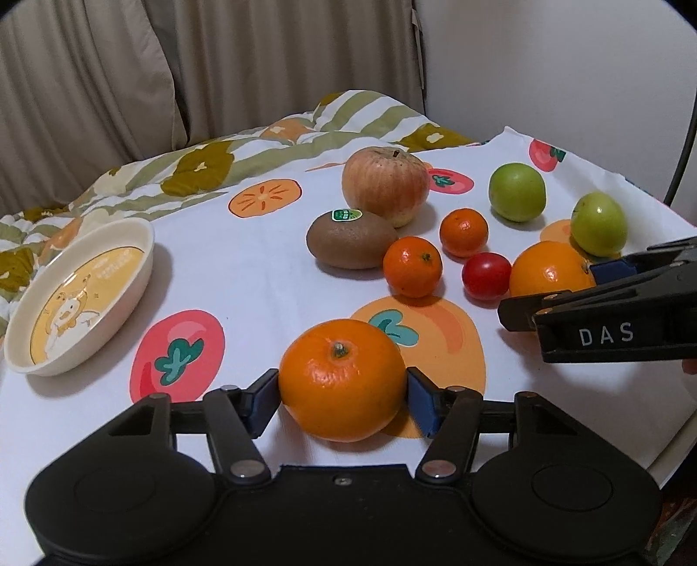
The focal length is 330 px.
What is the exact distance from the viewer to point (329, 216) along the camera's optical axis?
8.65 inches

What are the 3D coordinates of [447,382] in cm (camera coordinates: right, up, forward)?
(5.5, -4.3, 16.4)

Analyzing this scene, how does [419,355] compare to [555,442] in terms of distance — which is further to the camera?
[419,355]

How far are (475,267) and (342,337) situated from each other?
105mm

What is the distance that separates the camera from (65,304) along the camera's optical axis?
0.24 m

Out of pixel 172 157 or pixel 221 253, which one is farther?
pixel 172 157

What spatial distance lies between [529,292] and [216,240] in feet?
0.85

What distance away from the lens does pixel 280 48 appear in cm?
98.2

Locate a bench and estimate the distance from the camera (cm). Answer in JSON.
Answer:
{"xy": [262, 270], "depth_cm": 24.5}

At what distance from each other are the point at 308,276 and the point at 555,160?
0.32 metres

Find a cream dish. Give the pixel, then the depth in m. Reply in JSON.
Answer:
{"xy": [83, 301], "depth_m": 0.243}

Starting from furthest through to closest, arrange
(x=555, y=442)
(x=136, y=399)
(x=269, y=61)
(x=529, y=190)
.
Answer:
(x=269, y=61)
(x=529, y=190)
(x=136, y=399)
(x=555, y=442)

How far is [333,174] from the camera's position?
1.151 feet

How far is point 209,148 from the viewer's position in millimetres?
882

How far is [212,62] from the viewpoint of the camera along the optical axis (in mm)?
942

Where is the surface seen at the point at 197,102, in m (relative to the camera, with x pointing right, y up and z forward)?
(-0.561, 0.768, 0.988)

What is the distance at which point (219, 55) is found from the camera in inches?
36.24

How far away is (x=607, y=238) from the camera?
0.634 ft

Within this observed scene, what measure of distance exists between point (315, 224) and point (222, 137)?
3.823 feet
